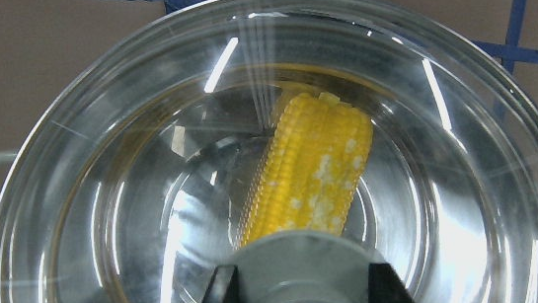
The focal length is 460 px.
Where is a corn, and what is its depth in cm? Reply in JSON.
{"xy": [319, 150], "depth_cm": 23.2}
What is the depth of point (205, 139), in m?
0.28
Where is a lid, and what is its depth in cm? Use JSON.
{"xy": [123, 197], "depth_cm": 25.0}
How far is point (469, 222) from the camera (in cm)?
22.8
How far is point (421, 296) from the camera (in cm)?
27.0
